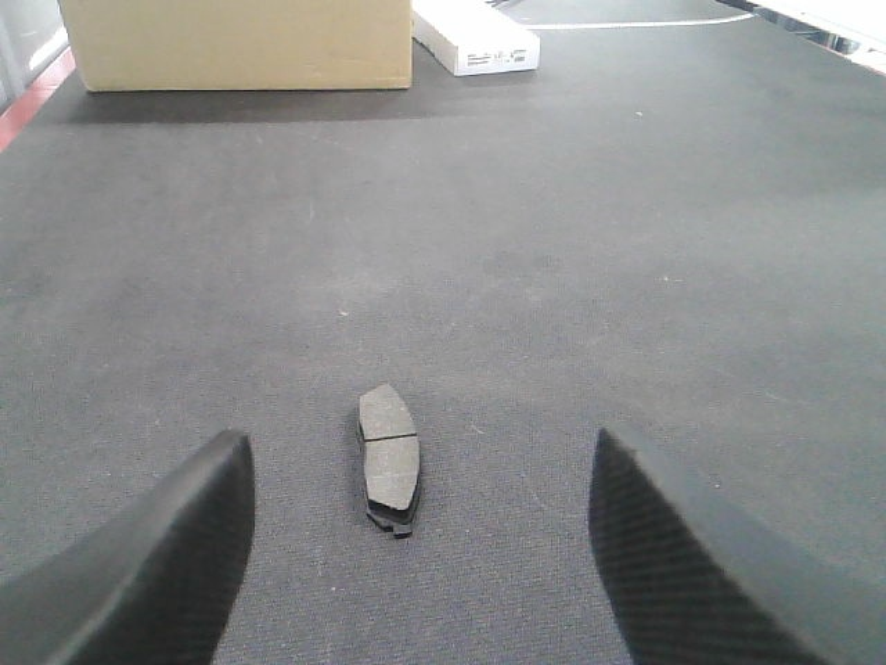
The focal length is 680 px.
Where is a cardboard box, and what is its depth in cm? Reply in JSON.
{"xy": [133, 45], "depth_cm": 90.9}
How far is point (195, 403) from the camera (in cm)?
45.2
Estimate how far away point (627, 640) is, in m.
0.106
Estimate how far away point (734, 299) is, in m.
0.559
